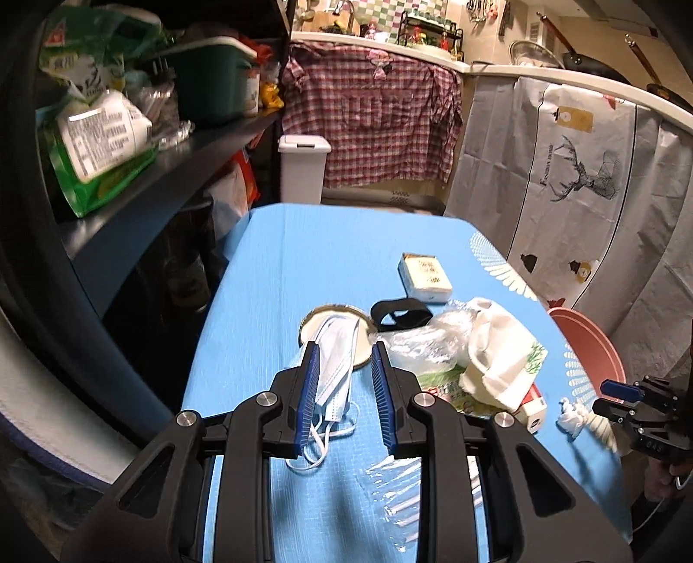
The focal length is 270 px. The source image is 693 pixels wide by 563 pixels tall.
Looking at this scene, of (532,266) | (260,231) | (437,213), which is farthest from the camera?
(437,213)

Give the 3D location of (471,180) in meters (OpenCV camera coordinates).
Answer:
(0.520, -0.423, 0.970)

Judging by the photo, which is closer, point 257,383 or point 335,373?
point 335,373

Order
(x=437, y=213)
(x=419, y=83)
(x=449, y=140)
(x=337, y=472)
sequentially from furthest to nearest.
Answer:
(x=437, y=213), (x=449, y=140), (x=419, y=83), (x=337, y=472)

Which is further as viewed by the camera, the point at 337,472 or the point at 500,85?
the point at 500,85

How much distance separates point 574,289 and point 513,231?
287 millimetres

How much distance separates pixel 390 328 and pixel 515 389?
0.456ft

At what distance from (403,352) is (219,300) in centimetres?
20.6

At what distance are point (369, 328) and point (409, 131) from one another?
1.11m

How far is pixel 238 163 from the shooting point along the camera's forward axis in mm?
642

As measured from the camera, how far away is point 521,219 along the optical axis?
67.6cm

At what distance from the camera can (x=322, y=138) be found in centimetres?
100.9

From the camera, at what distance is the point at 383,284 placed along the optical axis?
34.0 centimetres

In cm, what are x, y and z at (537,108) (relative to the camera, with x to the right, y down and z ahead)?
(55.1, -50.0, 49.7)

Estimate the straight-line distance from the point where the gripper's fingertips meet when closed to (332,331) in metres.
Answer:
0.09

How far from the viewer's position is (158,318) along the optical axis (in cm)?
34.4

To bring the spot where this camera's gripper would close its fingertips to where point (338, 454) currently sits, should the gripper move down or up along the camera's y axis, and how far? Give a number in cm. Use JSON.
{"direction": "down", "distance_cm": 9.6}

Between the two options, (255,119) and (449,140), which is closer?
(255,119)

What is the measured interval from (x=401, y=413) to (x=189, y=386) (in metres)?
0.20

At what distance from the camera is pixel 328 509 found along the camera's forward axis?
135 mm

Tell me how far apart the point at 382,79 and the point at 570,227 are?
932mm

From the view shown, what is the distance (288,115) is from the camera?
3.143ft

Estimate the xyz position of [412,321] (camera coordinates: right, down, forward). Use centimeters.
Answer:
(6.8, 4.1, 26.8)

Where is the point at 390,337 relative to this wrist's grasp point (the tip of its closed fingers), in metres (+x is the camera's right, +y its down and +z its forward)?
(0.039, 0.015, 0.103)

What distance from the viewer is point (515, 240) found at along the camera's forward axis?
2.352 ft

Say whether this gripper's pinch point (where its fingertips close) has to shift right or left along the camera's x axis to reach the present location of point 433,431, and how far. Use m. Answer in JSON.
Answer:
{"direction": "right", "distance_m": 0.023}

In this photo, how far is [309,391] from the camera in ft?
0.28
